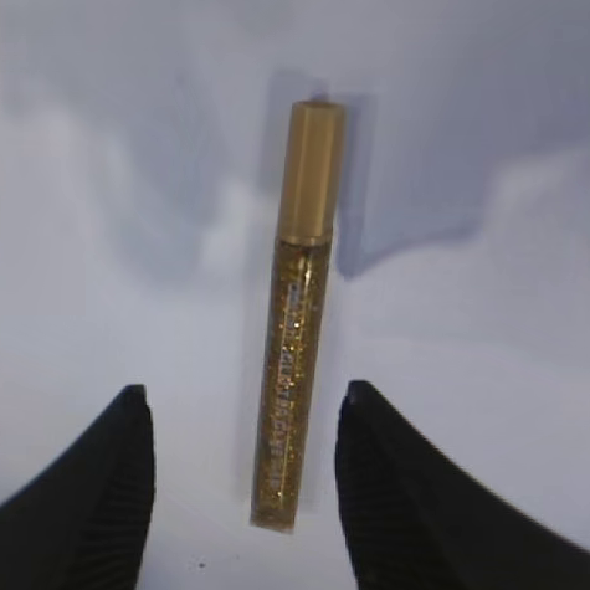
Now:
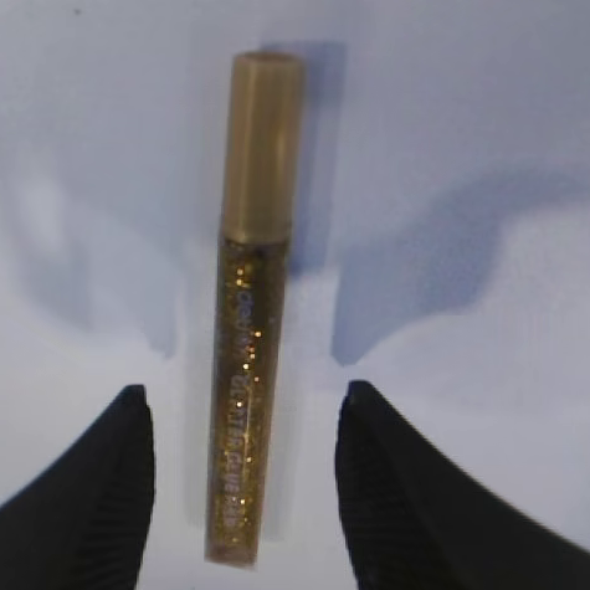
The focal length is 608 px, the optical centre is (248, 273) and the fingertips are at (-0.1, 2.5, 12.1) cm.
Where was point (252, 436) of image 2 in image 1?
[295, 407]
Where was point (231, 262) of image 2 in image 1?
[284, 260]
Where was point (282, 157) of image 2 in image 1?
[326, 179]
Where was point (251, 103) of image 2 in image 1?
[305, 137]
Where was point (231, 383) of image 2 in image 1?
[280, 359]
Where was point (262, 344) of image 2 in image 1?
[306, 328]
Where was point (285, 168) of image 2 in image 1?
[328, 188]
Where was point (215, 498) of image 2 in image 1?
[262, 463]
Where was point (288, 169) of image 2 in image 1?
[331, 189]
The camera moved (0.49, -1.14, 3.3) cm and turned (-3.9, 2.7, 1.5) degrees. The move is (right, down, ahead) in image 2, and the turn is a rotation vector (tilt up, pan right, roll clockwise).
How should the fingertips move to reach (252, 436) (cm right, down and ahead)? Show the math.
Same point in image 1: (295, 407)
Lens distortion: small
With the camera's turn undone = (295, 407) rotated by (3.9, -2.7, -1.5) degrees = (269, 363)
Disparity in y = 363 - 436 = -73 px
Pixels from centre = 363 - 273 = 90 px
Depth = (focal length · move down - pixels from centre · move ahead) / disparity = (608 · (-1.14) - 90 · 3.3) / (-73) = (-693.12 - 297) / (-73) = -990.12 / (-73) = 13.6 cm
Right of the camera = (x - centre x) · depth / focal length = (252 - 248) · 13.6 / 608 = 0.1 cm
Down from the camera = (y - centre y) · depth / focal length = (436 - 273) · 13.6 / 608 = 3.6 cm
From the fingertips = (right, down, depth) - fingertips = (0.1, 3.6, 13.6) - (-0.1, 2.5, 12.1) = (0.2, 1.1, 1.5) cm
Is that point where the fingertips would close? maybe
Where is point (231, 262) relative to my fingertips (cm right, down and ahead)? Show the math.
Same point in image 1: (284, 260)
Lens distortion: small
With the camera's turn undone = (284, 260) rotated by (3.9, -2.7, -1.5) degrees = (254, 218)
Disparity in y = 218 - 262 = -44 px
Pixels from centre = 218 - 273 = -55 px
Depth = (focal length · move down - pixels from centre · move ahead) / disparity = (608 · (-1.14) - (-55) · 3.3) / (-44) = (-693.12 - (-181.5)) / (-44) = -511.62 / (-44) = 11.6 cm
Right of the camera = (x - centre x) · depth / focal length = (231 - 248) · 11.6 / 608 = -0.3 cm
Down from the camera = (y - centre y) · depth / focal length = (262 - 273) · 11.6 / 608 = -0.2 cm
From the fingertips = (right, down, depth) - fingertips = (-0.3, -0.2, 11.6) - (-0.1, 2.5, 12.1) = (-0.2, -2.7, -0.5) cm
Is that point where the fingertips would close? no
